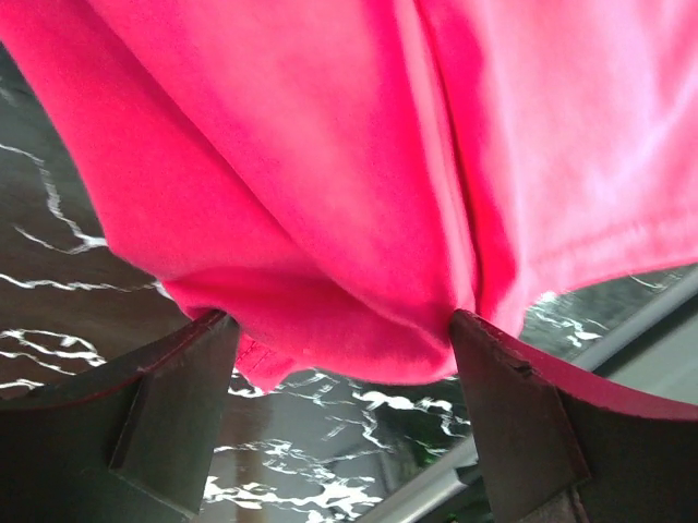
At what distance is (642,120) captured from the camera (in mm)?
132

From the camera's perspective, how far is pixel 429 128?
114 mm

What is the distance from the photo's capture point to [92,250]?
0.419ft

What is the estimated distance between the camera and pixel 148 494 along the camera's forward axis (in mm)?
84

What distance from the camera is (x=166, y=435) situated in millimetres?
92

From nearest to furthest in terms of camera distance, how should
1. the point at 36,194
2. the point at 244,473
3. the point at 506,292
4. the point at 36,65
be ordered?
1. the point at 36,65
2. the point at 36,194
3. the point at 506,292
4. the point at 244,473

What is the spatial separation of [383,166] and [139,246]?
0.070m

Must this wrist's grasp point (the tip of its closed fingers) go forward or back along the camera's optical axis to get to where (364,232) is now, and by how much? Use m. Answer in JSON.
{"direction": "back", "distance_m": 0.027}

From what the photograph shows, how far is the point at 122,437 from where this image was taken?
0.074 meters

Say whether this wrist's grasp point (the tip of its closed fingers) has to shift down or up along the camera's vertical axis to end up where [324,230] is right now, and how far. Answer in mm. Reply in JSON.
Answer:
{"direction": "up", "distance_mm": 29}

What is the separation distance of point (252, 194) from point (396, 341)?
66mm

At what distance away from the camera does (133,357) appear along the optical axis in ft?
0.315

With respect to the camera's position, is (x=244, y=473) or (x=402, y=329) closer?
(x=402, y=329)

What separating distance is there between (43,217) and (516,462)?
0.138 m

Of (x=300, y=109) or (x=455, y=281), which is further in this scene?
(x=455, y=281)

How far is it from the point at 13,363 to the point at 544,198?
0.627 feet

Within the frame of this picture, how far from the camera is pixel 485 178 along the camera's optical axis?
0.124m

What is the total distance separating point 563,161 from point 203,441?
0.136 meters

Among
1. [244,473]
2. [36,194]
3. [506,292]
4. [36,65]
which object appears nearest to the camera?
[36,65]

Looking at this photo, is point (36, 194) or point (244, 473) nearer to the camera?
point (36, 194)

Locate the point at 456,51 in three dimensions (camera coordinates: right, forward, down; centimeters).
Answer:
(2.7, 10.7, -5.4)

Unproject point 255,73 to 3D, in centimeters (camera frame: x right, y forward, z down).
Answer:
(-2.2, 9.9, -4.5)

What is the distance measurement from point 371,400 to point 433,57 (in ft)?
0.508

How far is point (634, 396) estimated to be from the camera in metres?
0.077

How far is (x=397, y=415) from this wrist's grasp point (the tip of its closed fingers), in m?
0.096

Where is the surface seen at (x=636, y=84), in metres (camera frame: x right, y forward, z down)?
(0.086, 0.126, -0.054)

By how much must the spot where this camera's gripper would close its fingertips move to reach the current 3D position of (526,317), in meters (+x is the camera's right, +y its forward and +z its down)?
(0.081, 0.042, 0.004)
